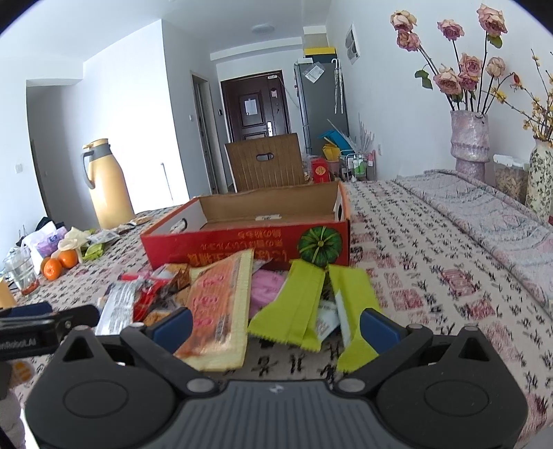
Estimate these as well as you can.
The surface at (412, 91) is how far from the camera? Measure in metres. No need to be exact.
1.00 metres
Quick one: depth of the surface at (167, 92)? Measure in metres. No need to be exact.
2.27 metres
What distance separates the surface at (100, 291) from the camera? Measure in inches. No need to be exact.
15 inches
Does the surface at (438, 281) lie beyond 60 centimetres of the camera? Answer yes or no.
No
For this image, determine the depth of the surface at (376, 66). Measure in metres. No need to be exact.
1.38 metres
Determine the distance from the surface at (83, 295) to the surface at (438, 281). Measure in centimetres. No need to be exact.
56 centimetres
